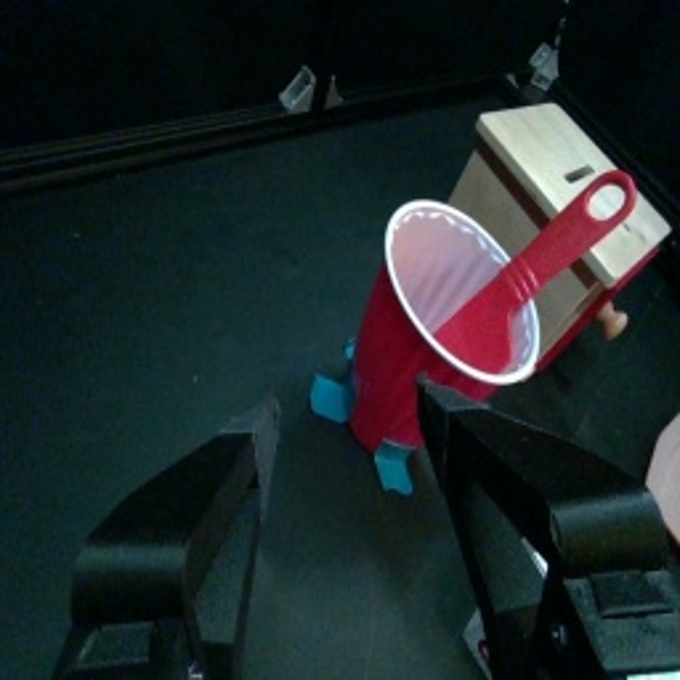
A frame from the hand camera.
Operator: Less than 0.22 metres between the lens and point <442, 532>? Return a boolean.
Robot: false
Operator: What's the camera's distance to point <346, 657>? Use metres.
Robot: ~0.25 metres
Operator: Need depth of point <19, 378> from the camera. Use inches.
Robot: ~10 inches
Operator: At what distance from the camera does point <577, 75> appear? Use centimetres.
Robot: ~82 centimetres
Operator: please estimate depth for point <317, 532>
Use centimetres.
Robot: ~28 centimetres
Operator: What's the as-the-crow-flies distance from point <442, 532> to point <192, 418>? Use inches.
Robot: ~7 inches
